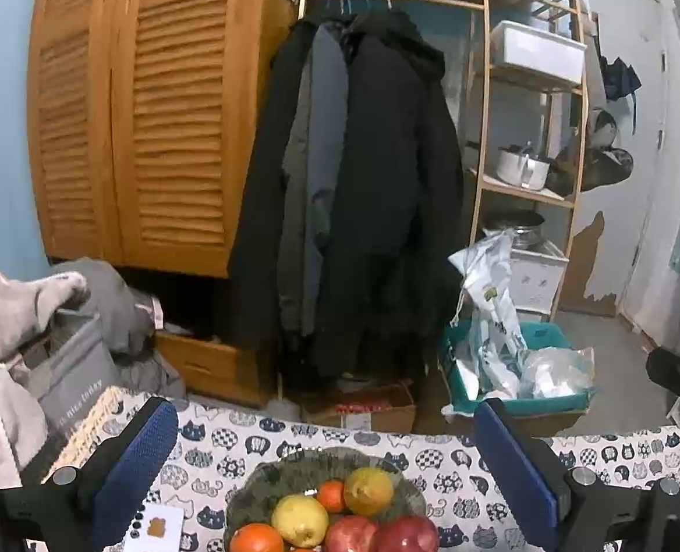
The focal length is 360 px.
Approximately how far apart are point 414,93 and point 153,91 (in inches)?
22.28

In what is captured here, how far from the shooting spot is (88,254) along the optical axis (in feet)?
2.803

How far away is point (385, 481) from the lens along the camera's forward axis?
1.226 ft

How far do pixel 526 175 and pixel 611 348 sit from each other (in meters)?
1.238

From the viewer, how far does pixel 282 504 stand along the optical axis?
1.165 ft

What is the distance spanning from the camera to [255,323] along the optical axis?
29.27 inches

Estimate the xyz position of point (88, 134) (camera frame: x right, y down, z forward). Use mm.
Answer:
(-636, -376, 696)

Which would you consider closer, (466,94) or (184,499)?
(184,499)

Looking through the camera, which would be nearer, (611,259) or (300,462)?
(300,462)

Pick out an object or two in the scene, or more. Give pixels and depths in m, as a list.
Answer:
- dark green bowl [268,477]: 0.436 m
- shelf rack [530,136]: 1.006 m
- wooden wardrobe [140,107]: 0.670 m
- pear [368,491]: 0.352 m
- yellow lemon [300,520]: 0.333 m

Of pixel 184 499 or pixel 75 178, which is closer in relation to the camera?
pixel 184 499

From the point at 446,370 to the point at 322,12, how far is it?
3.080 ft

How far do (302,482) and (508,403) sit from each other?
0.427 m

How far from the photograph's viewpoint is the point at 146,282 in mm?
977

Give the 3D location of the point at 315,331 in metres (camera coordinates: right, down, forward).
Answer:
(-0.050, 0.111, 0.713)

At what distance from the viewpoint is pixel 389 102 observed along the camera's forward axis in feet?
1.979

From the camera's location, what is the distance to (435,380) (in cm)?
78.1

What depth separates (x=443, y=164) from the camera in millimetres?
679
